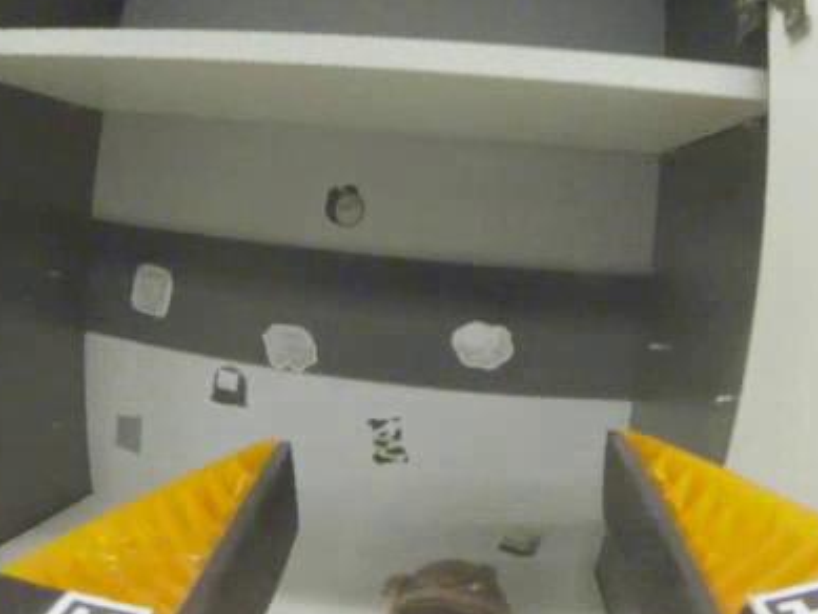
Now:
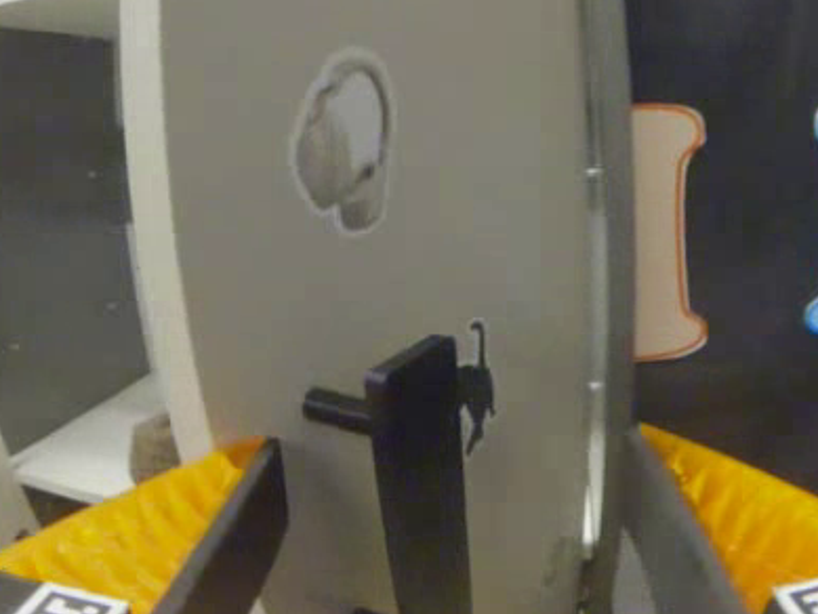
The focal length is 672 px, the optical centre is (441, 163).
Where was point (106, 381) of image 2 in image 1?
[39, 505]
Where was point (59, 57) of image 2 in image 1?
[44, 125]
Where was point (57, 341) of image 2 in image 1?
out of view
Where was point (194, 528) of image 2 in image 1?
on the gripper
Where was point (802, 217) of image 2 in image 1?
out of view
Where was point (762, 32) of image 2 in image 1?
out of view
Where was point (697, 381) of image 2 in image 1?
hidden
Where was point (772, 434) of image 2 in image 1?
hidden
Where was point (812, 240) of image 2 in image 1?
out of view
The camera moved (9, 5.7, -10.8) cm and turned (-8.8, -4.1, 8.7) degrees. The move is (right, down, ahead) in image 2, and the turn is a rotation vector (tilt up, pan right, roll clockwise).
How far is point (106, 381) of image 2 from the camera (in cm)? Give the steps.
Same point in image 1: (39, 505)
Lens distortion: too large to triangulate
Depth by eye ≈ 63.3 cm
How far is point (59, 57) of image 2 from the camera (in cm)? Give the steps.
Same point in image 1: (44, 125)
Lens distortion: too large to triangulate
Depth by eye ≈ 59.7 cm
